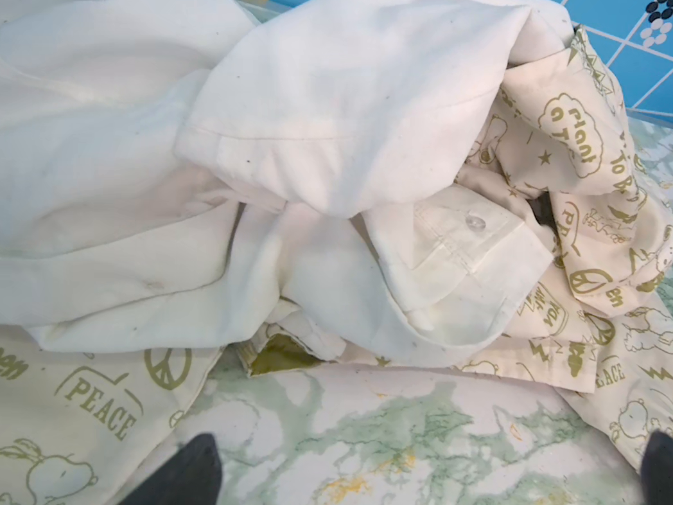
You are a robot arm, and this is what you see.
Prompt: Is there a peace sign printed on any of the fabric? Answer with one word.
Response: Yes

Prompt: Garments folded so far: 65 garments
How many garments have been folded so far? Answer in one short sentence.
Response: 65 garments have been folded so far.

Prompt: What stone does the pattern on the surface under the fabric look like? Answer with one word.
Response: Marble

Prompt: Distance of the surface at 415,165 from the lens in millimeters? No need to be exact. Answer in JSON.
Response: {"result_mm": 185}

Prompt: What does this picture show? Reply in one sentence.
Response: A crumpled white garment lies with cream fabric printed with cartoons and words on a marble-patterned surface, with dark gripper tips at the bottom edge.

